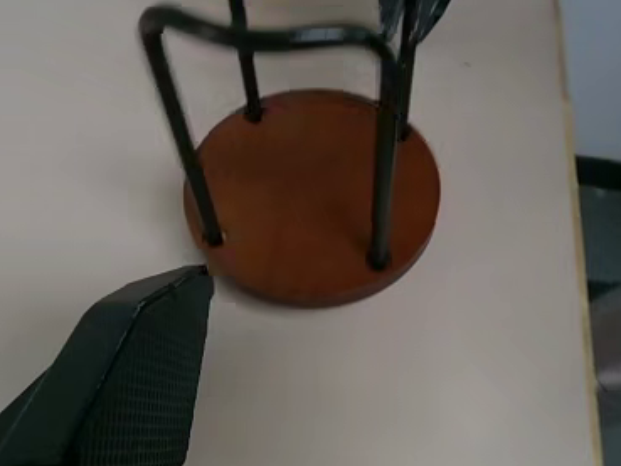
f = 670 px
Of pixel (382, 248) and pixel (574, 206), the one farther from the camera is pixel (574, 206).
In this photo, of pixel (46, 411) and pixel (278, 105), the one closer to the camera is pixel (46, 411).
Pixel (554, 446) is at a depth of 24 centimetres.
